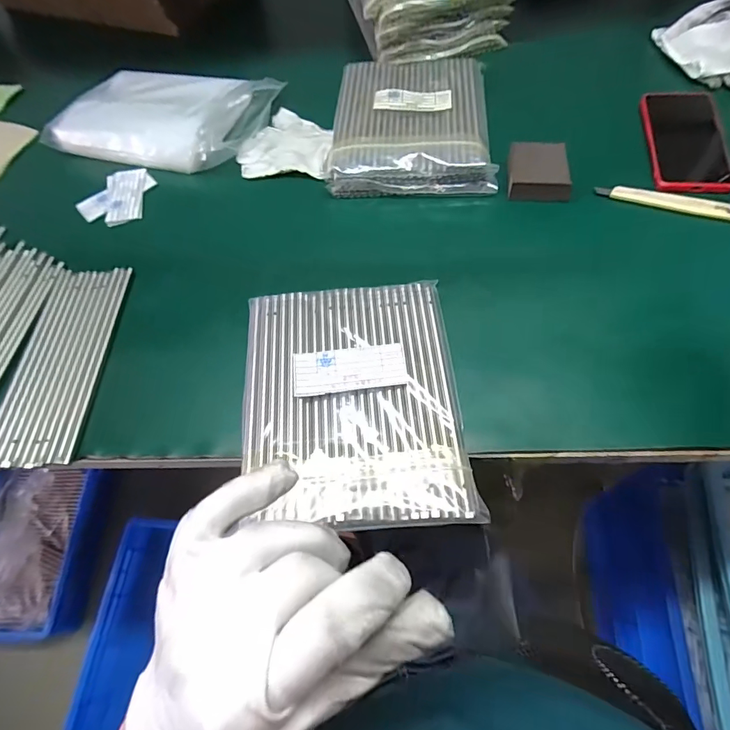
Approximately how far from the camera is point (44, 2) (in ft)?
2.255

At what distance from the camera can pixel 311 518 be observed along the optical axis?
1.088ft

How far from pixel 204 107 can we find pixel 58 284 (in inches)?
11.23

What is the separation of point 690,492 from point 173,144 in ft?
2.842

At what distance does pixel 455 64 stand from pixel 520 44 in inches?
5.49

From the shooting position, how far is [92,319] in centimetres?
45.8

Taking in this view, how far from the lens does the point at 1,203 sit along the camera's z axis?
0.533 metres

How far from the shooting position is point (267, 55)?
0.845 meters

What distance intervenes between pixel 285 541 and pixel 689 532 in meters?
0.716

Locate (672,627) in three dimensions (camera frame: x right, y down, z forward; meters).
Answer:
(0.454, 0.388, 0.645)

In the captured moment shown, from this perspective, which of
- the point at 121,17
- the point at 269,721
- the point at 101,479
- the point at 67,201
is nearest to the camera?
the point at 269,721

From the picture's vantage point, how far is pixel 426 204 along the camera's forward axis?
513 millimetres

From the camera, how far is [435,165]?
1.586ft

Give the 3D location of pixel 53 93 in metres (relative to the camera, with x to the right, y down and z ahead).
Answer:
(-0.482, -0.421, 0.678)

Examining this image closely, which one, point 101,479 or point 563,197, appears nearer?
point 563,197

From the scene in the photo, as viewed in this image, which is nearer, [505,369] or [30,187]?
[505,369]

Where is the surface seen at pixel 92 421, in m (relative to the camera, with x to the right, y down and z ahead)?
(-0.252, 0.052, 0.404)

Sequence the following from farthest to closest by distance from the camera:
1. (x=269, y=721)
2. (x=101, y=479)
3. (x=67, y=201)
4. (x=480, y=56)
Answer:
(x=101, y=479) → (x=480, y=56) → (x=67, y=201) → (x=269, y=721)

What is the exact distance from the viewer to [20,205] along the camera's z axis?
52.9 cm

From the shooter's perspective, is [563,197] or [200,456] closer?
[200,456]

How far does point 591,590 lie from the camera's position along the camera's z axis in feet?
3.008

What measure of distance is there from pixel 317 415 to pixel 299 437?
0.085 feet

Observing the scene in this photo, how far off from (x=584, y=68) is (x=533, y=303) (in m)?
0.439
